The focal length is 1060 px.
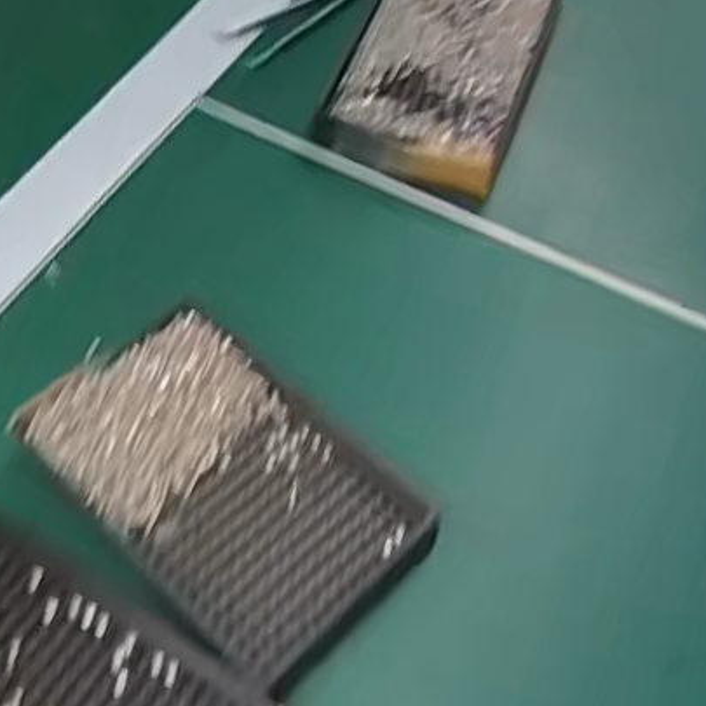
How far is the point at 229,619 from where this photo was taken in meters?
0.361

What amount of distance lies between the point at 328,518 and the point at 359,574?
2.3 centimetres

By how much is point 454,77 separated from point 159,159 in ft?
0.489

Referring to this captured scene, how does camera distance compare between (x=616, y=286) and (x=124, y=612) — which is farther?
(x=616, y=286)

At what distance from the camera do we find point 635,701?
49.9cm

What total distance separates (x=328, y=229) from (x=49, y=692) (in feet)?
0.807

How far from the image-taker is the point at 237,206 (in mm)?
509

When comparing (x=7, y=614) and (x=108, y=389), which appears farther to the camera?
(x=108, y=389)

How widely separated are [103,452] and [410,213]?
0.184 m

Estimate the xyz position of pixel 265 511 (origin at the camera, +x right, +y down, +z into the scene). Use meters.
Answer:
(-0.032, 0.058, 0.387)

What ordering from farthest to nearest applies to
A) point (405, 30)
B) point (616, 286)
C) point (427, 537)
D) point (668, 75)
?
point (668, 75)
point (405, 30)
point (616, 286)
point (427, 537)

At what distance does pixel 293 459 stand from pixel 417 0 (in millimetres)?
275

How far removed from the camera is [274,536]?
1.245ft

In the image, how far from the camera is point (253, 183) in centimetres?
50.9

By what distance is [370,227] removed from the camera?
0.493 metres

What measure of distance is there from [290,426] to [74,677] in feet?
0.394

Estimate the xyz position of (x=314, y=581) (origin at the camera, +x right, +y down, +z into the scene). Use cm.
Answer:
(-1.4, 8.0, 37.1)

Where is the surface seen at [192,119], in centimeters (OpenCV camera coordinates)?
(-7.9, -11.4, 51.7)

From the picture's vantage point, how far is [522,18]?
1.766 feet

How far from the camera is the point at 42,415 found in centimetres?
39.9

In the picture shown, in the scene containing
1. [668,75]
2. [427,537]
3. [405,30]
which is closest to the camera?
[427,537]

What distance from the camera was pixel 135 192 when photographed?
0.520 m
